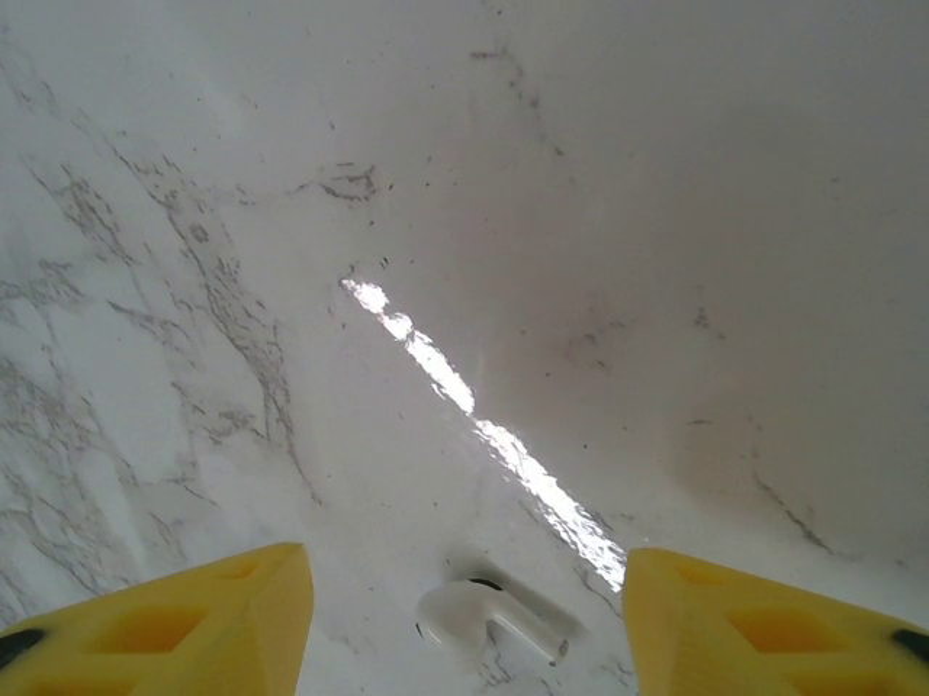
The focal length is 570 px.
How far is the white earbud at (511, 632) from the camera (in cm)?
12.5
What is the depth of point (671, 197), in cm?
9.3
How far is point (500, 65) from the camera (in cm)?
9.8
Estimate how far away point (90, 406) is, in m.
0.170
